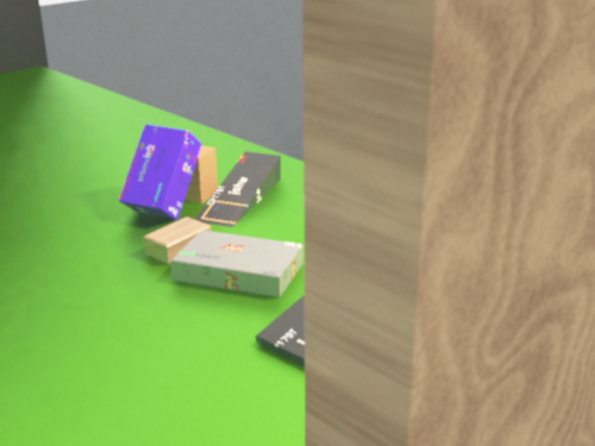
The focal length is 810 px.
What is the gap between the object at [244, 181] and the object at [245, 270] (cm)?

5.3

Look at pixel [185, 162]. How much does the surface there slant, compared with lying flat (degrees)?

89

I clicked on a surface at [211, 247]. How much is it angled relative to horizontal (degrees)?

0

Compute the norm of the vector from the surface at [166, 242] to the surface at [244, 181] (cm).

16.6

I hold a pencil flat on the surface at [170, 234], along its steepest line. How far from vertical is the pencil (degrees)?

90

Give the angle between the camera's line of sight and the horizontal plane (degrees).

25

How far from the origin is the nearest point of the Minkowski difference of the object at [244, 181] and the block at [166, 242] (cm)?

2.9

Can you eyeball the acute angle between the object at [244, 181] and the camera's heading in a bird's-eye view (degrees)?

20

